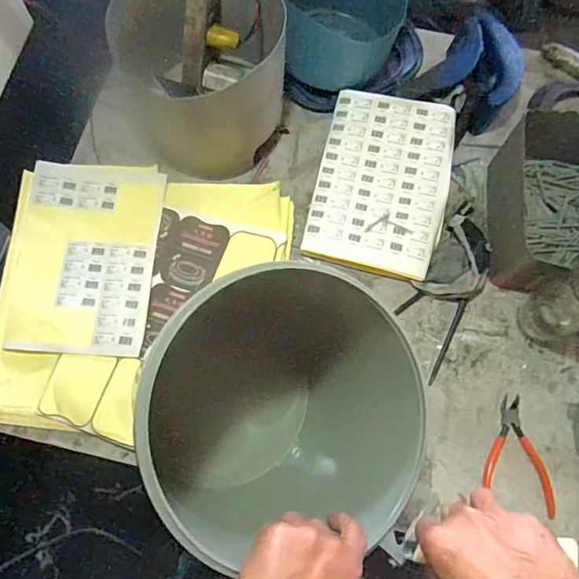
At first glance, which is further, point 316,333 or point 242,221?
point 242,221

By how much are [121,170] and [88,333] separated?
260 mm

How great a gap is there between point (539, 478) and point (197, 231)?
1.840 feet

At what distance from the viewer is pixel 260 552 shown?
1.099 feet

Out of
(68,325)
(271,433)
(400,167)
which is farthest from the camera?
(400,167)

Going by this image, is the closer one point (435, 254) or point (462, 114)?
point (435, 254)

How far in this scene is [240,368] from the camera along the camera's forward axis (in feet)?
1.904

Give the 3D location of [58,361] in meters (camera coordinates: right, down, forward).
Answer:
(-0.305, 0.095, 0.645)

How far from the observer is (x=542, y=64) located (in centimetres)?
86.2

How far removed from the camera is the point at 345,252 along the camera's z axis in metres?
0.706

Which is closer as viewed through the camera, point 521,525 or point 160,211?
point 521,525

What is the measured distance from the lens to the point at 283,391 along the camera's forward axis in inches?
23.70

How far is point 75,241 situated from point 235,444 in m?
0.368

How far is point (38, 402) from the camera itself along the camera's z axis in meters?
0.633

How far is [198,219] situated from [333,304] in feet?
0.827

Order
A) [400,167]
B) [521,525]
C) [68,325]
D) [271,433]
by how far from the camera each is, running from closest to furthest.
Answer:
[521,525]
[271,433]
[68,325]
[400,167]

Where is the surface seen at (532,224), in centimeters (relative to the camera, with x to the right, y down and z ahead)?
(36.7, -9.8, 74.8)

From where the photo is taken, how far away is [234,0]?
74.7cm

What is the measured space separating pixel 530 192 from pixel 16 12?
2.476 feet

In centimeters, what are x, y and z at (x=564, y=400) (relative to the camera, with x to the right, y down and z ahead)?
(36.9, 14.8, 67.1)

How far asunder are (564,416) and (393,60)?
62.7 centimetres

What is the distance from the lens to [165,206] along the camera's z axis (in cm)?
72.9

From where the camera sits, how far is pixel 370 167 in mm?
742
